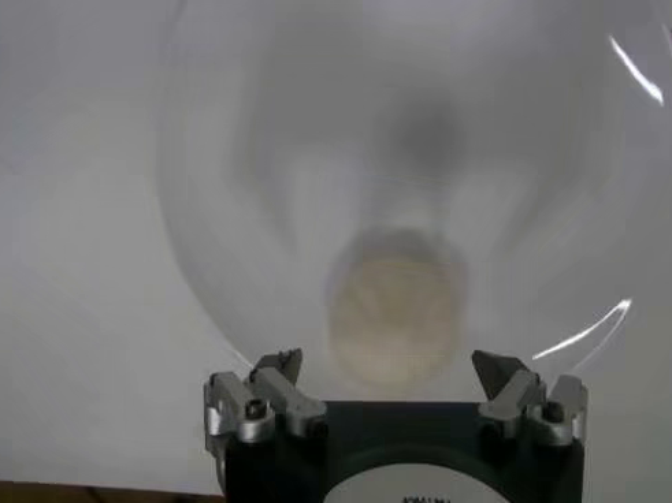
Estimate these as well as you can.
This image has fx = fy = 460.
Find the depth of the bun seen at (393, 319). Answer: 30.2 centimeters
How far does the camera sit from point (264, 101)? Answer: 27.6 centimeters
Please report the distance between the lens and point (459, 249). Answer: 29.5 centimeters
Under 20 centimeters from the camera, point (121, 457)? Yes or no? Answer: no
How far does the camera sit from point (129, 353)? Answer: 30.7 centimeters
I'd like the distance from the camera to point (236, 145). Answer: 27.6 centimeters
